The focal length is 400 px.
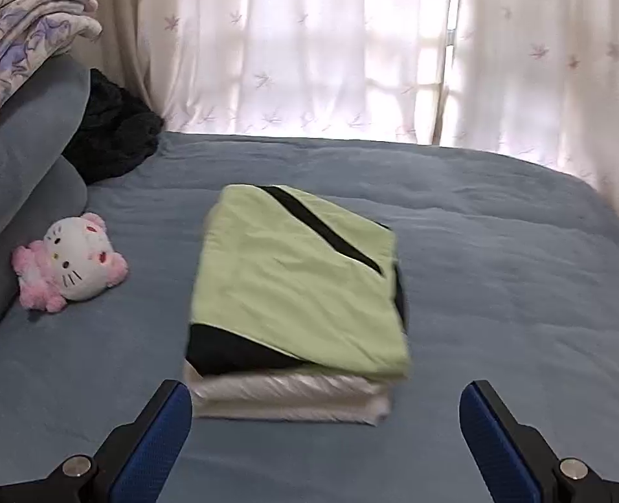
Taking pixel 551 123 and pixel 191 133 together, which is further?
pixel 191 133

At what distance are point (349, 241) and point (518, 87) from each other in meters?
0.94

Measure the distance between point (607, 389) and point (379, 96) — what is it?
1040 millimetres

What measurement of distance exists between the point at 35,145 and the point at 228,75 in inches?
29.79

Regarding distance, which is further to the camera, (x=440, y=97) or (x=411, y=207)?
(x=440, y=97)

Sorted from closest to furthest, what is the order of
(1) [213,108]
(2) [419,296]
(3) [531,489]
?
(3) [531,489] → (2) [419,296] → (1) [213,108]

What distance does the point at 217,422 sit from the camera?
0.48 meters

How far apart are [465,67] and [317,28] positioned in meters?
0.47

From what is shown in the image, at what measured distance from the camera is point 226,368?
0.42m

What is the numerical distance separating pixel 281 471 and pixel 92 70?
1.29m

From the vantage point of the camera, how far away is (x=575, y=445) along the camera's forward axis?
42.2cm

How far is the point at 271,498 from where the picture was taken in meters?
0.39

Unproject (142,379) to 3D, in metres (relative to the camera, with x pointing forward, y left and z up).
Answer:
(0.523, 0.245, -0.183)

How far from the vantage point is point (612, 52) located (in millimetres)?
850

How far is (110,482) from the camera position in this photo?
0.07 m

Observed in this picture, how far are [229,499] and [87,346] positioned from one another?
347 millimetres

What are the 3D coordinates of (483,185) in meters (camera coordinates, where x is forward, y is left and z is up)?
(1.020, -0.479, 0.189)

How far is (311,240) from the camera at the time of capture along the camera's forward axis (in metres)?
0.55

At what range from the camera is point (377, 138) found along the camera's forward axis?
1.27 m

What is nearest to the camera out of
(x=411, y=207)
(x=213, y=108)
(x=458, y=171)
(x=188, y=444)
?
(x=188, y=444)

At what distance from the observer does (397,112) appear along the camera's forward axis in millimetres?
1220

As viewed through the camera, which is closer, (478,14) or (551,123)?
(478,14)

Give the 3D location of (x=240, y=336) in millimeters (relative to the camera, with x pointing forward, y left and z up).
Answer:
(428, 76, -93)
